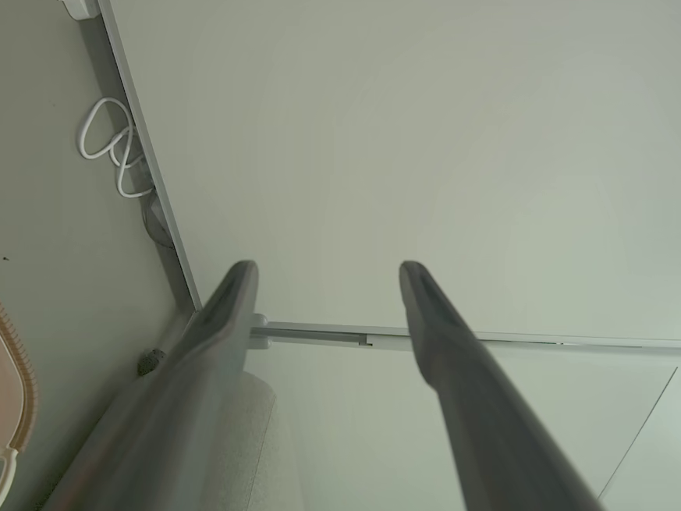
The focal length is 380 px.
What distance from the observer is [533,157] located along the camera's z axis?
65.6 cm

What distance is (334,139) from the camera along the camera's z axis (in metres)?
0.676

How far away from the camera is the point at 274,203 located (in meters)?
0.764

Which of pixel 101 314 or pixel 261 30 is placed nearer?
pixel 261 30

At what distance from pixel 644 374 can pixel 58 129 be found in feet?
4.301

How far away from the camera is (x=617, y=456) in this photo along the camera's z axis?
1078 mm

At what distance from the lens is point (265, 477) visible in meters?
0.597

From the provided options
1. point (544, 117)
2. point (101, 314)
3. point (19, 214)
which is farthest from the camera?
point (101, 314)

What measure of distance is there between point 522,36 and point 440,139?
0.628ft

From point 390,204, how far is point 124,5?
21.92 inches

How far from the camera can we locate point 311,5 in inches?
22.09

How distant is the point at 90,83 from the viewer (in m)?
0.655

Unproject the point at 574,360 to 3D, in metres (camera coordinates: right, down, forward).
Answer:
(0.552, 0.247, 0.891)

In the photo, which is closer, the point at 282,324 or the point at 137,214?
the point at 137,214

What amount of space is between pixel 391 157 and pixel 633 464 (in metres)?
1.171

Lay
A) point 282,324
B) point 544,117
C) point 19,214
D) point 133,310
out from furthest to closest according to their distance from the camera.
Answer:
point 282,324, point 133,310, point 544,117, point 19,214

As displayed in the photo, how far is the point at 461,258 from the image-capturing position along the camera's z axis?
0.792m

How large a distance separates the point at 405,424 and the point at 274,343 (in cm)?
45.9

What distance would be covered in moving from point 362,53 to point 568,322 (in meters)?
0.722

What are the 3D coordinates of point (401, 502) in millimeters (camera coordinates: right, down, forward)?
(218, 879, 1363)

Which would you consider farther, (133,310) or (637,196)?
(133,310)

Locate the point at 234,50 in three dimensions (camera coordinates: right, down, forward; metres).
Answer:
(-0.172, -0.335, 0.607)

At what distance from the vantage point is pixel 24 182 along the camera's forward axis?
54.1cm
